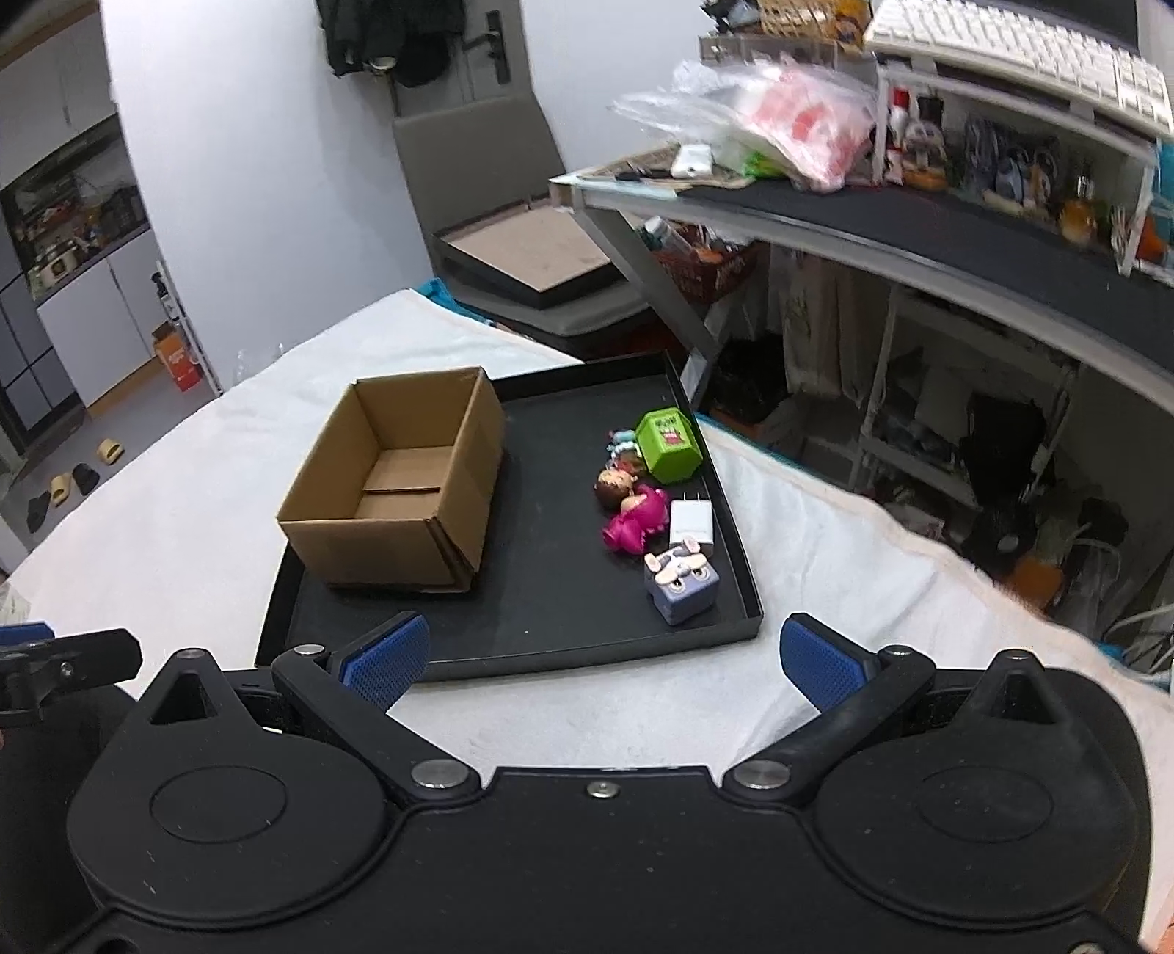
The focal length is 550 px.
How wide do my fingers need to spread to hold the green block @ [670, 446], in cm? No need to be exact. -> 5 cm
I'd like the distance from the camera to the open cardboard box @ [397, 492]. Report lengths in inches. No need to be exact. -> 21 in
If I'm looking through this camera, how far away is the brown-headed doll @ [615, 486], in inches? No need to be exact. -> 19 in
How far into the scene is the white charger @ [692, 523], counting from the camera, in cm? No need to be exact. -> 46 cm
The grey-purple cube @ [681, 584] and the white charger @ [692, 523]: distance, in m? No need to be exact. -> 0.07 m
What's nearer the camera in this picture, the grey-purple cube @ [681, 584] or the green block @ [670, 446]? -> the grey-purple cube
